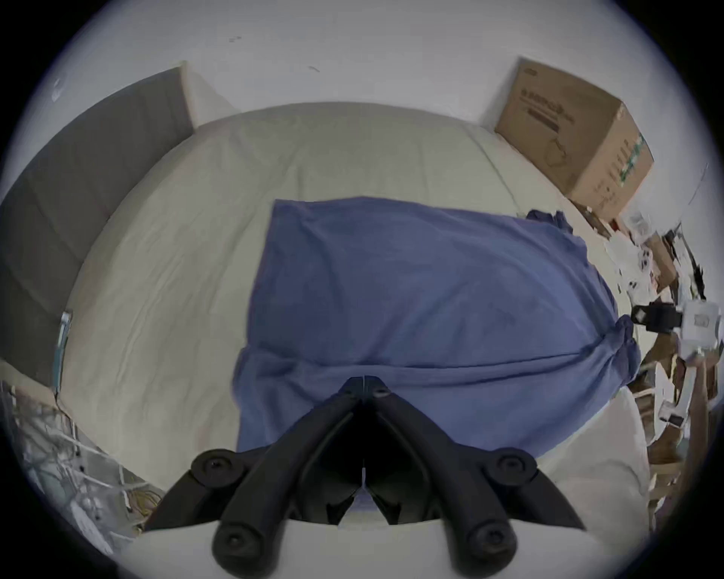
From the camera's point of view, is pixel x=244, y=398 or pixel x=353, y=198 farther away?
pixel x=353, y=198

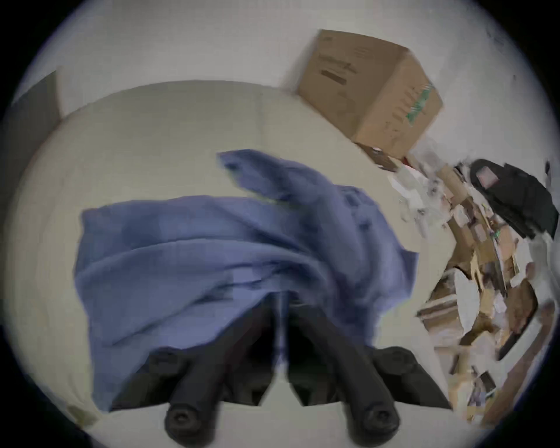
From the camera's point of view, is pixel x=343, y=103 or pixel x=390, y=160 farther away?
pixel x=390, y=160

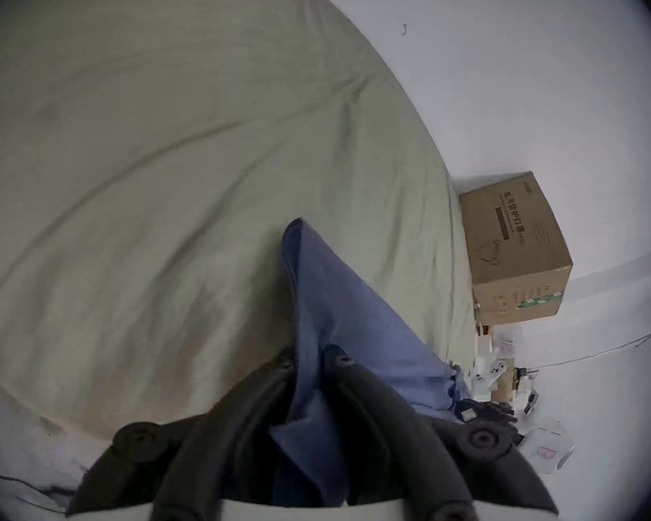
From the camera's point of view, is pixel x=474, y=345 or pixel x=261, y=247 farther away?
pixel x=474, y=345

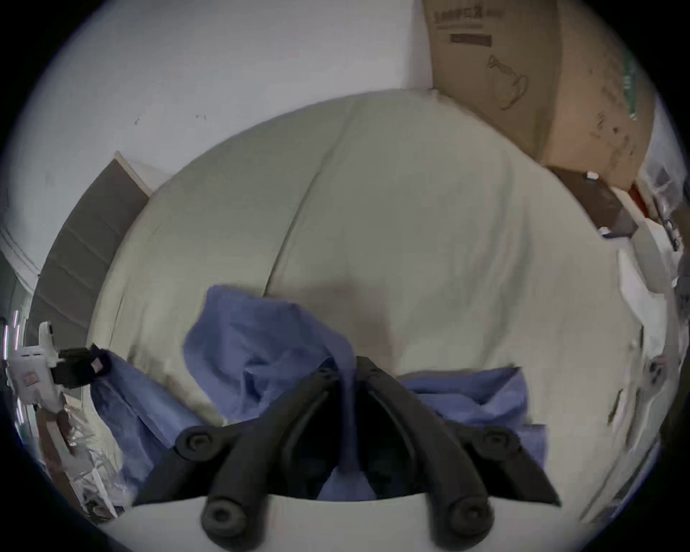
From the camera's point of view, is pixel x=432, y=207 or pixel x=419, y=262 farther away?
pixel x=432, y=207

